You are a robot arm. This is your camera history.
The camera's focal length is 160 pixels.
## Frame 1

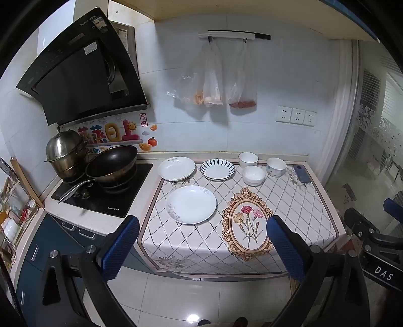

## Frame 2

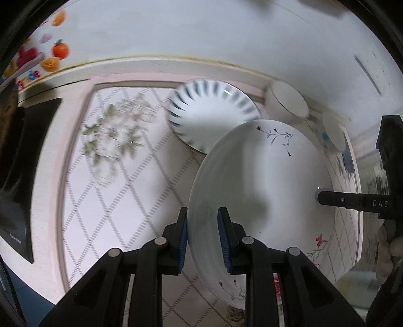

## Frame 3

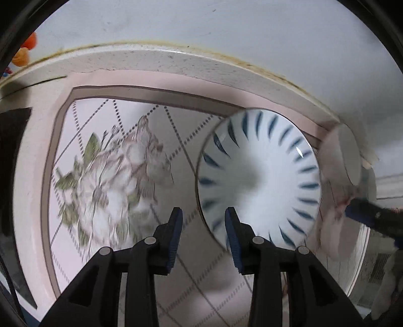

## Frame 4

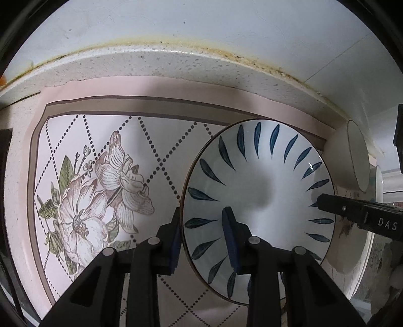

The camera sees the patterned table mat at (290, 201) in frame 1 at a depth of 64.5 cm.
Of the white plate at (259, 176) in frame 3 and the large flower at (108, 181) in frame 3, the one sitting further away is the white plate.
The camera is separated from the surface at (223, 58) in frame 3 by 16.7 cm.
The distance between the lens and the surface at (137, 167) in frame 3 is 17.0 cm.
